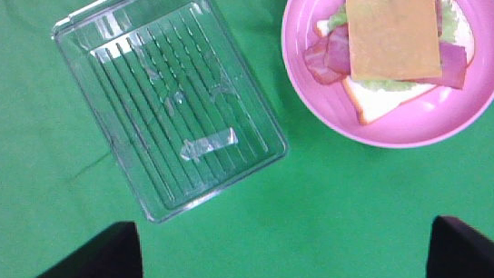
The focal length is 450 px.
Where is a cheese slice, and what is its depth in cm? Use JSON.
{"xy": [392, 29], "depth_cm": 41.0}
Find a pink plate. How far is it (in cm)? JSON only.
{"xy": [437, 115], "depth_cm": 42.8}
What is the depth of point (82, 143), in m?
0.423
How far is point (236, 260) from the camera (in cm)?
41.7
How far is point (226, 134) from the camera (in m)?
0.427
